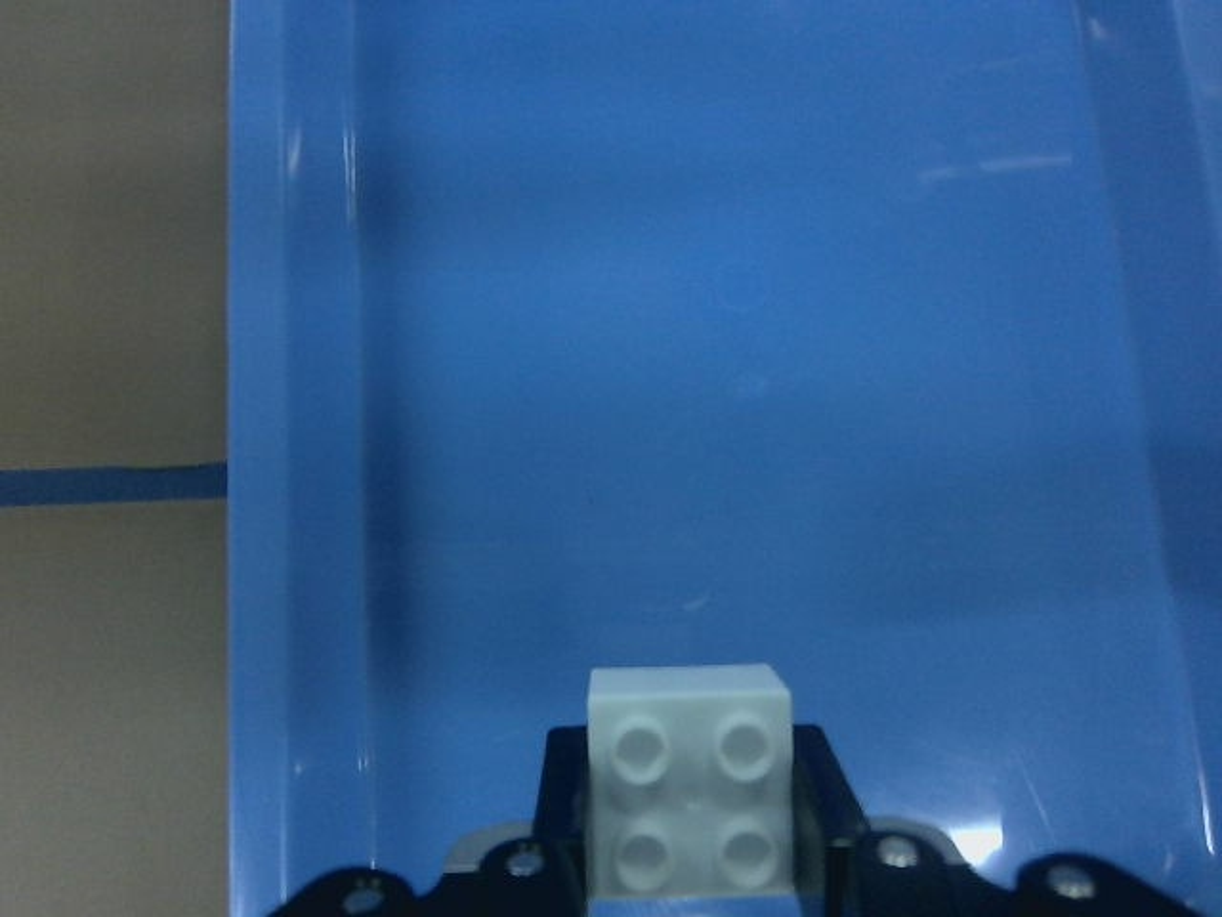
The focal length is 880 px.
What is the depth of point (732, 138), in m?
0.239
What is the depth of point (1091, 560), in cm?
22.1
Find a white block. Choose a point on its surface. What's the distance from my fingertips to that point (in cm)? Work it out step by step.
Where the fingertips would meet: pixel (684, 779), depth ≈ 16.0 cm
White block: pixel (690, 816), depth ≈ 13.3 cm
Forward = object depth − fingertip depth = 13.3 − 16.0 = -2.7 cm
Right of the fingertips ≈ -0.1 cm
Down from the fingertips ≈ -0.4 cm
Total distance = √(forward² + right² + down²) = √((-2.7)² + (-0.1)² + (-0.4)²) = 2.7 cm
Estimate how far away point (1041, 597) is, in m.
0.220
